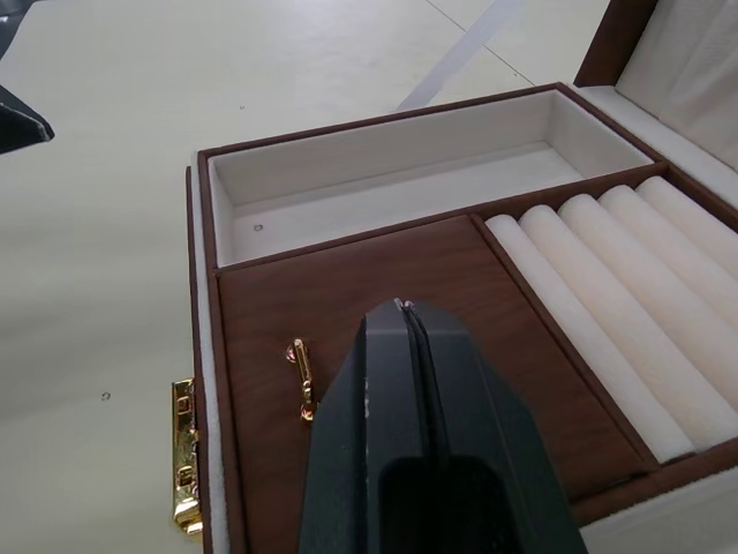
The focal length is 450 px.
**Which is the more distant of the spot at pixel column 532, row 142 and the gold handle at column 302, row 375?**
The spot at pixel column 532, row 142

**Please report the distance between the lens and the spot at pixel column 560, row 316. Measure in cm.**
Approx. 11.3 cm

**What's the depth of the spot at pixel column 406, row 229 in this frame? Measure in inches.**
Approx. 5.3 in

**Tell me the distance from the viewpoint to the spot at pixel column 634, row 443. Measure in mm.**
Approx. 90 mm

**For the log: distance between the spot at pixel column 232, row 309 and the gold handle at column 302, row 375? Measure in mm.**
Approx. 30 mm

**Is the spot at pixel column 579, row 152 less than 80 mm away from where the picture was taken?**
No

